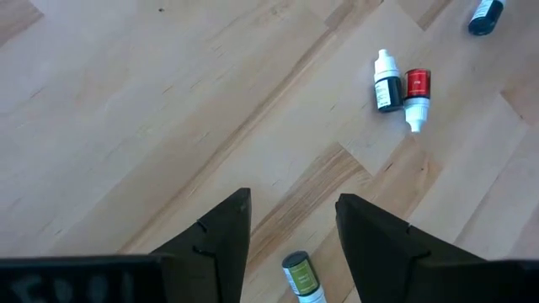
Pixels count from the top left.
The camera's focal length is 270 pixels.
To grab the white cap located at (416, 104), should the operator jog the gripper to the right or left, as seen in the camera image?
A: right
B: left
A: right

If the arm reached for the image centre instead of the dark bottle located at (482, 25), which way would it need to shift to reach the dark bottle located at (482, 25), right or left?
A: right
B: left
A: right

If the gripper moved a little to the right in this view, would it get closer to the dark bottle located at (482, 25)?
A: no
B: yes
B: yes

